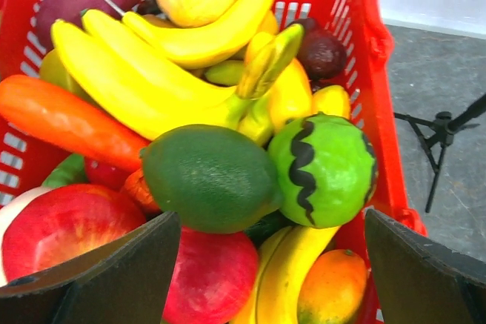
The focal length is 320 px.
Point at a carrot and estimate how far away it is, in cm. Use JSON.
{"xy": [47, 111], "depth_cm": 22.4}
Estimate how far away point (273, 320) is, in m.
0.213
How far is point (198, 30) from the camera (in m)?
0.282
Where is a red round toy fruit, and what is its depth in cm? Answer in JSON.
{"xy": [214, 273], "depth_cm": 20.2}
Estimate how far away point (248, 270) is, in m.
0.217
